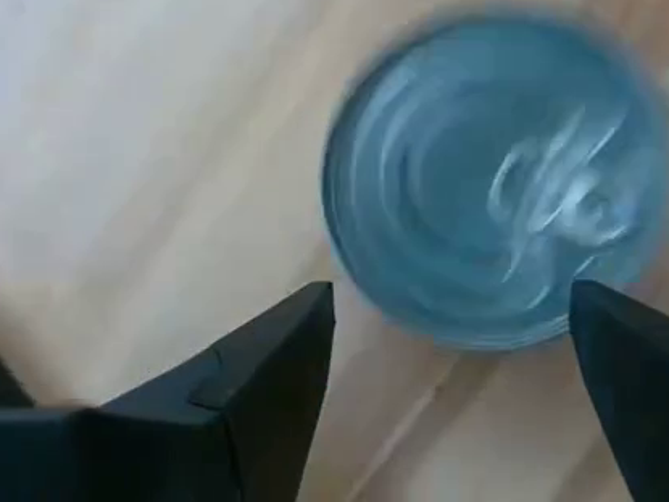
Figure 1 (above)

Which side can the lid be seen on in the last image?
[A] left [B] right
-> [B] right
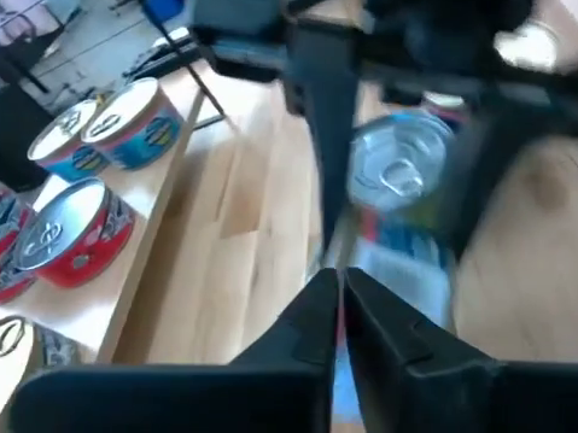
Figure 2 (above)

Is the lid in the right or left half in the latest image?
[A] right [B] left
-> [B] left
